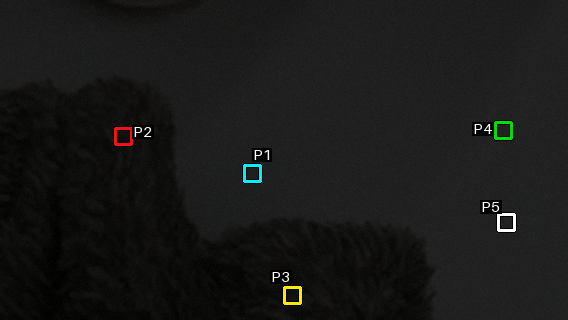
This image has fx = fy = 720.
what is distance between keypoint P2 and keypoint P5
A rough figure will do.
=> 13 cm
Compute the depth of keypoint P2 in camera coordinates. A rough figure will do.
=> 13 cm
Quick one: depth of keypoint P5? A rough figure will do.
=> 22 cm
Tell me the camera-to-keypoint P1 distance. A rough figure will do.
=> 21 cm
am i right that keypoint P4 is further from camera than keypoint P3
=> Yes
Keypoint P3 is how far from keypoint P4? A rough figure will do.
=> 14 cm
